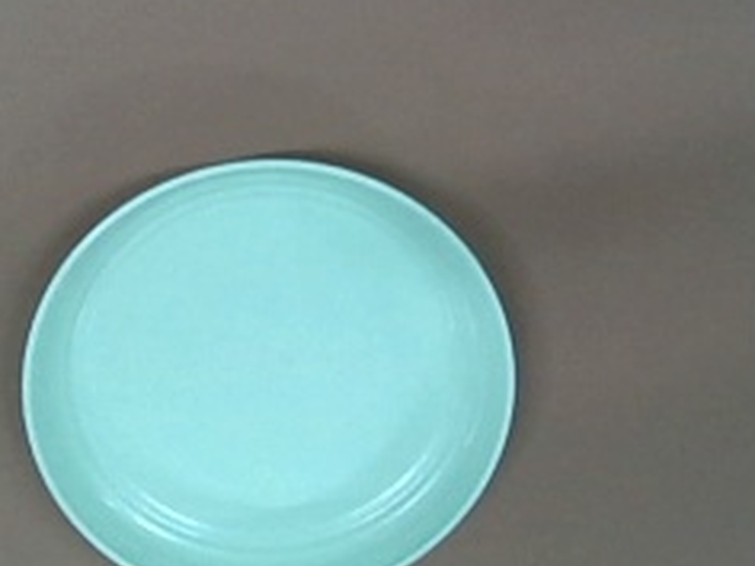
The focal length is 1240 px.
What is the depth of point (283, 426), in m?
0.53
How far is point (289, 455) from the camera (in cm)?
53.2
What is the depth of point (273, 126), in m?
0.49
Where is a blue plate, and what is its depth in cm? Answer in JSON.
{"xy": [267, 388], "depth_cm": 52.2}
